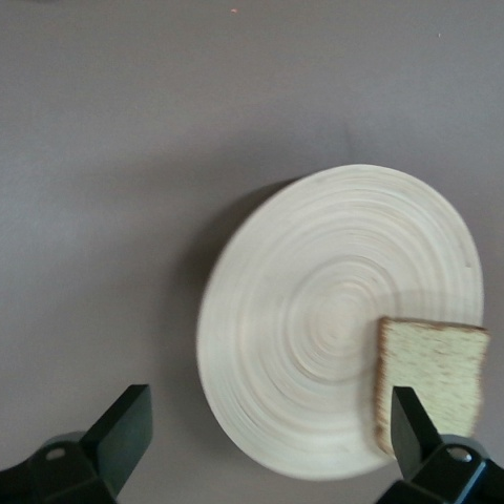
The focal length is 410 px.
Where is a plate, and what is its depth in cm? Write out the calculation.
Location: (358, 244)
Edge pixels: (243, 451), (421, 182)
Size in pixels = sqrt((421 - 243)**2 + (451 - 182)**2) = 323 px
Real size ~ 29.7 cm
Distance = focal length * real size / size in pixels = 410 * 29.7 / 323 = 37.7 cm
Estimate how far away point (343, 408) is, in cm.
42.0
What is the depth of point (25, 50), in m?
0.29
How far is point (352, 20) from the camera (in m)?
0.38
